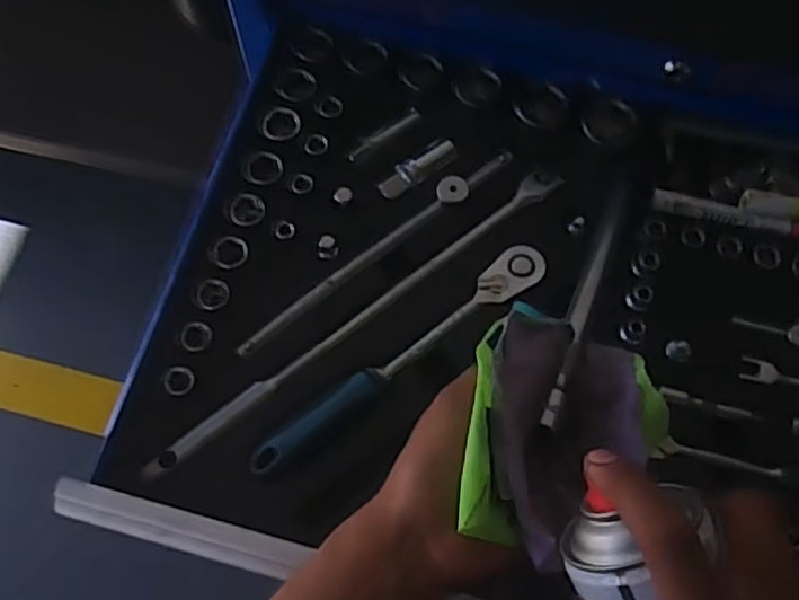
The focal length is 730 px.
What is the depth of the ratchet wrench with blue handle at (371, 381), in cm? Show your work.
Opposite edges: (249, 467), (540, 253)
Real size parallel to the image plane ≈ 24.1 cm
Apparent size = √((540 − 249)² + (467 − 253)²) = 361 px
Depth = focal length × real size ÷ apparent size = 730 × 24.1 ÷ 361 = 48.7 cm
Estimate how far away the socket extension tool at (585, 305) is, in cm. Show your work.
Opposite edges: (623, 183), (542, 427)
Real size parallel to the image plane ≈ 15.5 cm
Apparent size = √((623 − 542)² + (427 − 183)²) = 257 px
Depth = focal length × real size ÷ apparent size = 730 × 15.5 ÷ 257 = 44.0 cm
